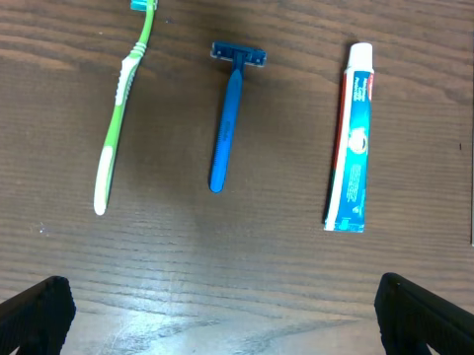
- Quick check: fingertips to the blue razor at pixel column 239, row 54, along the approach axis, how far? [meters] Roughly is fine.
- The blue razor at pixel column 239, row 54: 0.19 meters.
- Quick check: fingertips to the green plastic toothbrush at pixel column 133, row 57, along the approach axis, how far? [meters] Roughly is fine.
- The green plastic toothbrush at pixel column 133, row 57: 0.18 meters.
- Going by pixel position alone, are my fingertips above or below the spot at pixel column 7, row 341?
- The fingertips appear above the spot at pixel column 7, row 341 in the frame.
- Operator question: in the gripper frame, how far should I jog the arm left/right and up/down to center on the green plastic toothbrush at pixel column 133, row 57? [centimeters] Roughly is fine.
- It's 6 centimeters to the left and 5 centimeters up.
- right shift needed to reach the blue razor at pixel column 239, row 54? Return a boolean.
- True
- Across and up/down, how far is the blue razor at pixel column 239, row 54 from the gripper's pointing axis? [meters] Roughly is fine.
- The alignment correction needed for the blue razor at pixel column 239, row 54 in the gripper's own frame is 0.02 meters to the right and 0.05 meters up.
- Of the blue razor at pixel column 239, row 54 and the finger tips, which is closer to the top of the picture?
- The blue razor at pixel column 239, row 54 is nearer the top of the picture than the finger tips.
